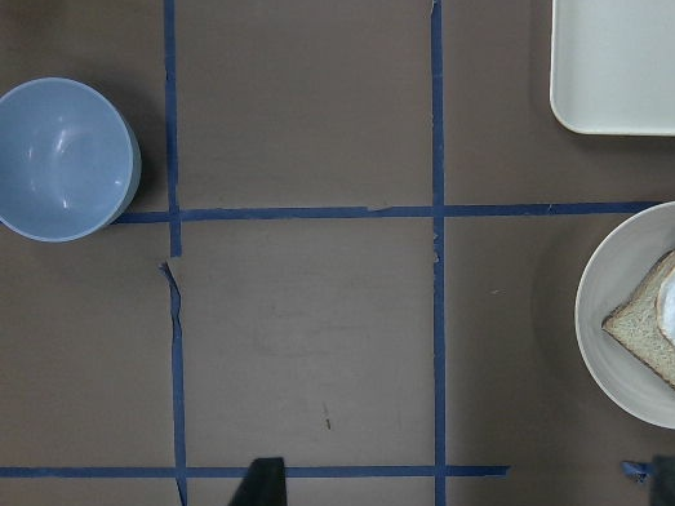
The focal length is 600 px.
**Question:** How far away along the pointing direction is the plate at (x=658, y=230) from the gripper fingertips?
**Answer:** approximately 37.5 centimetres

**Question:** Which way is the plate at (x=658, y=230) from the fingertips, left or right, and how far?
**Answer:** right by 19.8 centimetres

